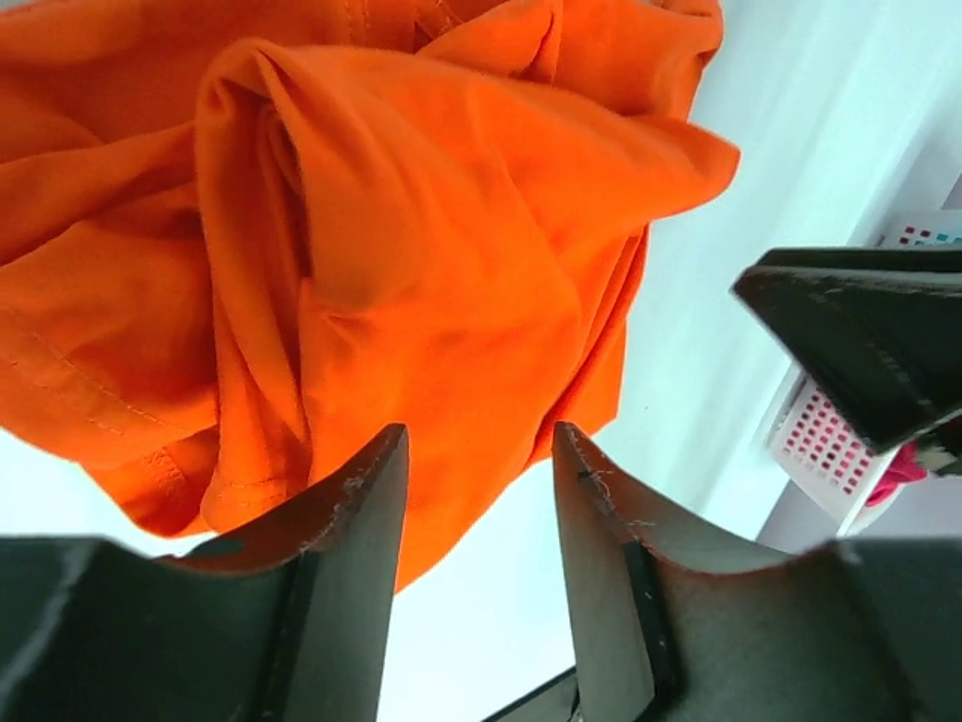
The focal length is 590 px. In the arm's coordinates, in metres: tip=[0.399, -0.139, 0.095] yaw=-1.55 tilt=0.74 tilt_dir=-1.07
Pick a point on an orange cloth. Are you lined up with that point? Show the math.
Orange cloth: at (292, 233)
Spot straight below the gripper: (399, 373)
Error right in the picture ~ -0.018 m
Error up in the picture ~ 0.042 m
Picture right, in the arm's axes = (cos(yaw), sin(yaw)) = (cos(-1.55), sin(-1.55)) = (0.021, -1.000)
Picture up, in the arm's axes = (-sin(yaw), cos(yaw)) = (1.000, 0.021)
Move = error right * picture right + error up * picture up = -0.018 * (0.021, -1.000) + 0.042 * (1.000, 0.021) = (0.042, 0.019) m
Target = tip + move = (0.399, -0.139) + (0.042, 0.019) = (0.441, -0.120) m
Distance to move = sqrt(0.042**2 + 0.019**2) = 0.046 m
Lined up (within 0.02 m)? 0.046 >= 0.02, so no
